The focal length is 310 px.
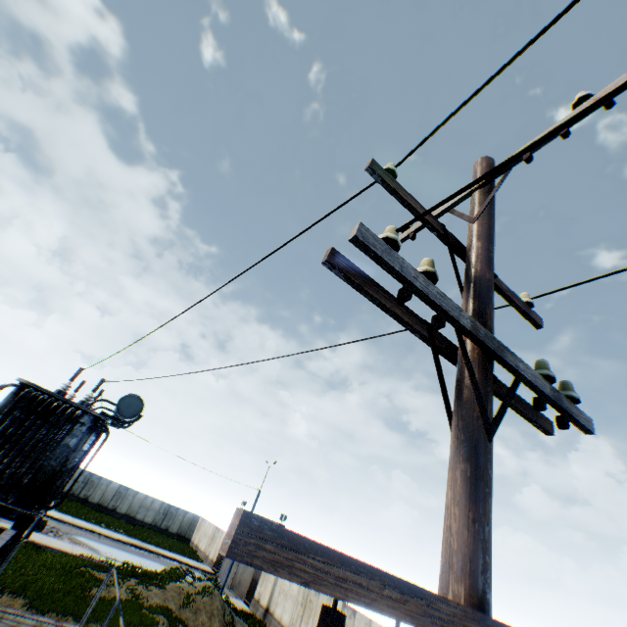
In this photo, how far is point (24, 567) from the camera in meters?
14.6

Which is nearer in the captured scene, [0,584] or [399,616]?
[399,616]

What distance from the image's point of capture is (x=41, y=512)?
8812 mm

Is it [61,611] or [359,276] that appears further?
[61,611]

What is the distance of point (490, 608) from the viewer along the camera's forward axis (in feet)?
4.36

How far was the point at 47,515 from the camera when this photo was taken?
91.0 ft

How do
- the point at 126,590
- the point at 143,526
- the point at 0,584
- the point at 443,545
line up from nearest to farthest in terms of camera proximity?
the point at 443,545
the point at 0,584
the point at 126,590
the point at 143,526

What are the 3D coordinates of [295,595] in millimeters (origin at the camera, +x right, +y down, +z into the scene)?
(-1286, 19990, 22250)

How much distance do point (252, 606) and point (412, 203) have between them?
3379 cm

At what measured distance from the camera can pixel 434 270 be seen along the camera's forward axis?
6.02ft

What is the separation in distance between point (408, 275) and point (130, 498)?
5327cm

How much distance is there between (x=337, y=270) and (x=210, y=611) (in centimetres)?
2557

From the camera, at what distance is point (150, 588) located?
59.1 ft

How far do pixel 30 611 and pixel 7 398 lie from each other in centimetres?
1029

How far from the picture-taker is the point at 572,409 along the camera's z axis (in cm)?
225

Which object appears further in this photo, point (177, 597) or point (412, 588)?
point (177, 597)

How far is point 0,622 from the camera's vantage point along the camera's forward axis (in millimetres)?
10984

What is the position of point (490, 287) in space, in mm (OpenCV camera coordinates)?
(1326, -195, 2352)

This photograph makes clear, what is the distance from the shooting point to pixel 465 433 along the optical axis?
1734 millimetres

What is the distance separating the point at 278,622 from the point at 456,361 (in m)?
29.4

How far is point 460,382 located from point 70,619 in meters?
20.0

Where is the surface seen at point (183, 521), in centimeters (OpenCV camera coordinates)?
(-1819, 2918, 4394)

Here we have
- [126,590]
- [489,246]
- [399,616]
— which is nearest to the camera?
[399,616]
